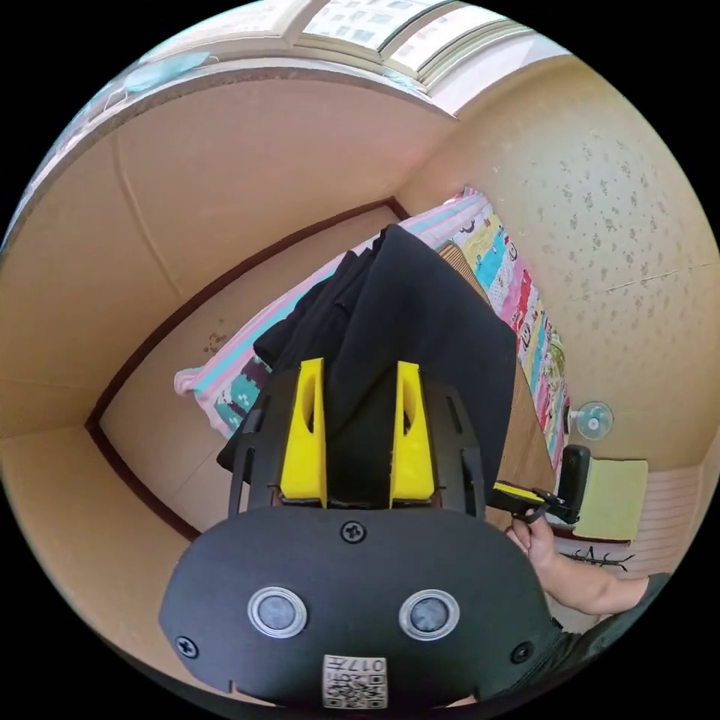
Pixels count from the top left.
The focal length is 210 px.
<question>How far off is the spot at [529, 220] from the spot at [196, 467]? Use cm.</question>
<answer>265.8 cm</answer>
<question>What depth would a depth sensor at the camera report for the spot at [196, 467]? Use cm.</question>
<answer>I'd estimate 92.0 cm.</answer>
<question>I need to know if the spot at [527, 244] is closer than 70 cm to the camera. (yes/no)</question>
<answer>no</answer>
